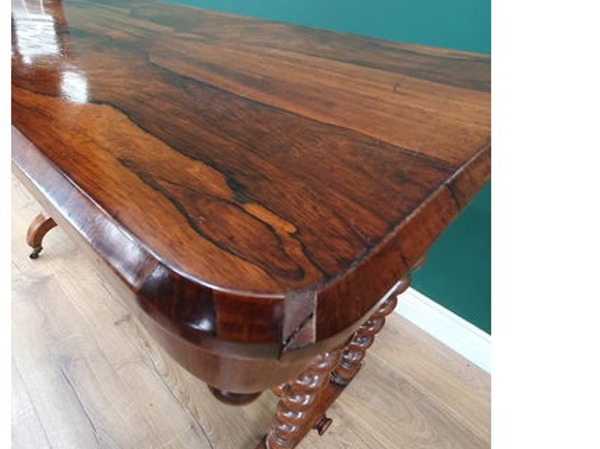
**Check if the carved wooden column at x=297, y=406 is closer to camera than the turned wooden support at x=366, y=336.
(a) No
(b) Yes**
(b) Yes

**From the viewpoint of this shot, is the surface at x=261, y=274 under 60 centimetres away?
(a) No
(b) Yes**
(b) Yes

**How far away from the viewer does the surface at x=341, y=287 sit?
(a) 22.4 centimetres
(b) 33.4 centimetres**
(b) 33.4 centimetres

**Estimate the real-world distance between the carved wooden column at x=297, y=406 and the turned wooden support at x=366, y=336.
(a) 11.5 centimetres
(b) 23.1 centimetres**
(b) 23.1 centimetres

